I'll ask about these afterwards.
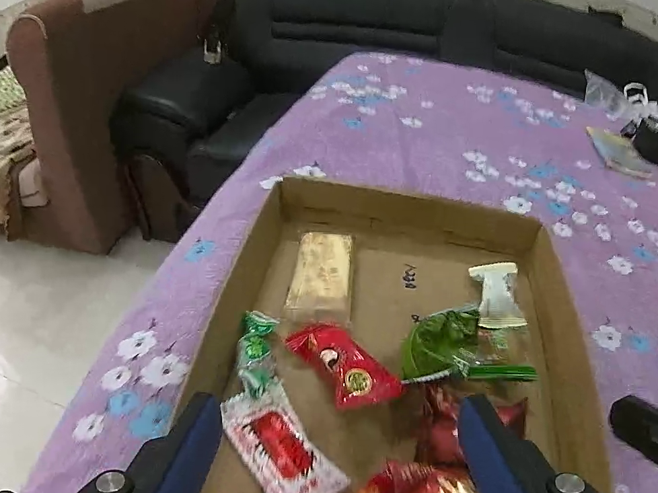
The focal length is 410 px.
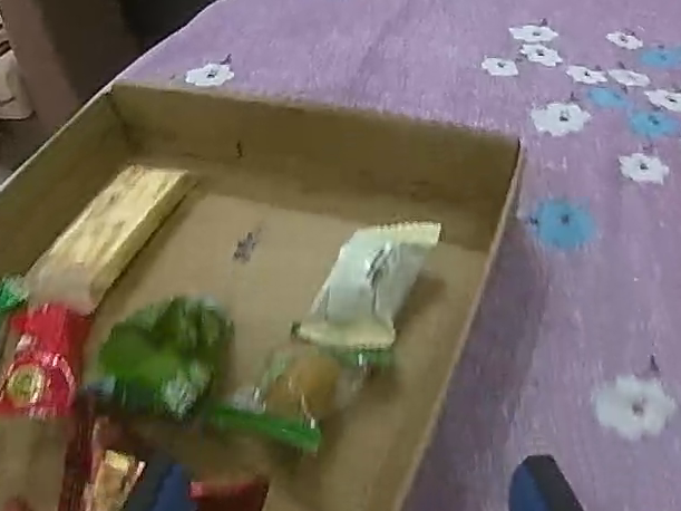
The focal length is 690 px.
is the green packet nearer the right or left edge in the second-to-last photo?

Right

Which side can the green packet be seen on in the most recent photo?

Left

